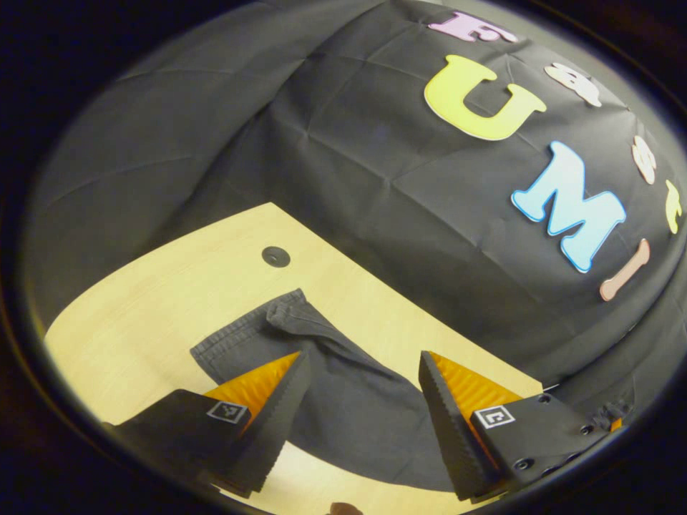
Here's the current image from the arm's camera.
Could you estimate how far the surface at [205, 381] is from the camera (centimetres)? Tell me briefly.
The estimated depth of the surface at [205, 381] from the camera is 22.6 cm.
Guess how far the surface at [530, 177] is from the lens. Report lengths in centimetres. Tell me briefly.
Along the camera's viewing axis, the surface at [530, 177] is 47.2 cm out.
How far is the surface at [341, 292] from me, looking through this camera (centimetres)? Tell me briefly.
The range from the camera to the surface at [341, 292] is 49.7 cm.
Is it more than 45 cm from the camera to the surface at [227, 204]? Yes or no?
yes
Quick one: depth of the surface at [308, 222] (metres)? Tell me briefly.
In this image, the depth of the surface at [308, 222] is roughly 0.866 m.
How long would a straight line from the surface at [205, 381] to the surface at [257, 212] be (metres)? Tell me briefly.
As the crow flies, the surface at [205, 381] to the surface at [257, 212] is 0.474 m.
